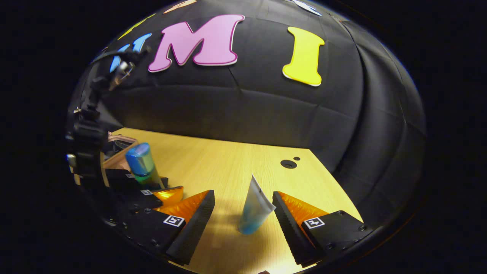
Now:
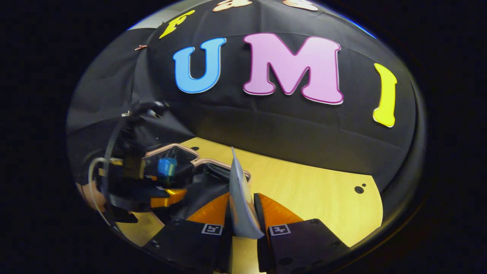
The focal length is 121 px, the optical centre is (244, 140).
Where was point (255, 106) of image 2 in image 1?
[157, 81]
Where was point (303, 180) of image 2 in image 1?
[203, 152]
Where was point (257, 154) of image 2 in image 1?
[167, 134]
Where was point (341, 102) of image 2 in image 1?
[234, 61]
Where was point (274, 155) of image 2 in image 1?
[180, 131]
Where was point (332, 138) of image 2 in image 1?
[233, 102]
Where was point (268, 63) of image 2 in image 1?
[170, 44]
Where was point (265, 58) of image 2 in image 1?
[169, 41]
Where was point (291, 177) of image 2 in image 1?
[190, 150]
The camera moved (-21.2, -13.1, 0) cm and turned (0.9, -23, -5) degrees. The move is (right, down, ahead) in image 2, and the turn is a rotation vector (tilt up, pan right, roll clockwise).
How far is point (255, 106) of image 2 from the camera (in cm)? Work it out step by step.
Same point in image 1: (157, 81)
Lens distortion: too large to triangulate
Estimated depth ~ 44.2 cm
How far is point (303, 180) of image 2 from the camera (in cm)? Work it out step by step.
Same point in image 1: (203, 152)
Lens distortion: too large to triangulate
Estimated depth ~ 41.3 cm
